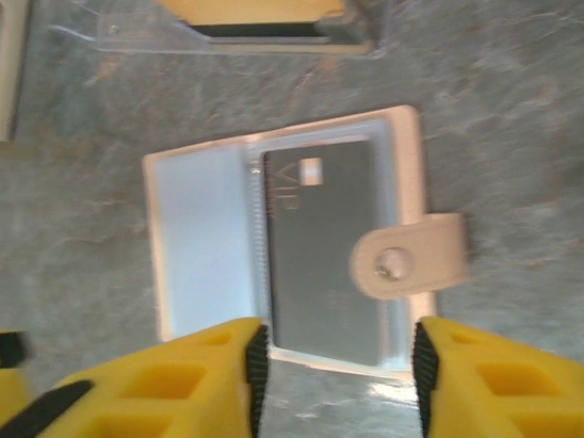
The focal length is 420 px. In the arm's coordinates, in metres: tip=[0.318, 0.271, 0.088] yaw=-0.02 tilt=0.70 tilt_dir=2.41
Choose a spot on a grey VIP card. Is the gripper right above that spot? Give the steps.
Grey VIP card: at (320, 195)
Going straight down, the gripper lands at: (408, 294)
Error right in the picture ≈ -0.049 m
Error up in the picture ≈ 0.028 m
Picture right, in the arm's axes = (cos(yaw), sin(yaw)) = (cos(-0.02), sin(-0.02)) = (1.000, -0.020)
Picture up, in the arm's axes = (-sin(yaw), cos(yaw)) = (0.020, 1.000)
Move = error right × picture right + error up × picture up = -0.049 × (1.000, -0.020) + 0.028 × (0.020, 1.000) = (-0.048, 0.029) m
Target = tip + move = (0.318, 0.271) + (-0.048, 0.029) = (0.270, 0.300) m
Length of the move = √((-0.048)² + 0.029²) = 0.056 m
Lined up (within 0.02 m)? 0.056 ≥ 0.02, so no
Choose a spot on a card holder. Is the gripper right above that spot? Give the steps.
Card holder: at (215, 268)
Going straight down, the gripper lands at: (408, 294)
Error right in the picture ≈ -0.110 m
Error up in the picture ≈ -0.009 m (measured in the arm's xy plane; from this camera angle, the point appears above the landing spot)
Picture right, in the arm's axes = (cos(yaw), sin(yaw)) = (cos(-0.02), sin(-0.02)) = (1.000, -0.020)
Picture up, in the arm's axes = (-sin(yaw), cos(yaw)) = (0.020, 1.000)
Move = error right × picture right + error up × picture up = -0.110 × (1.000, -0.020) + (-0.009) × (0.020, 1.000) = (-0.110, -0.007) m
Target = tip + move = (0.318, 0.271) + (-0.110, -0.007) = (0.208, 0.264) m
Length of the move = √((-0.110)² + (-0.007)²) = 0.110 m
Lined up (within 0.02 m)? 0.110 ≥ 0.02, so no
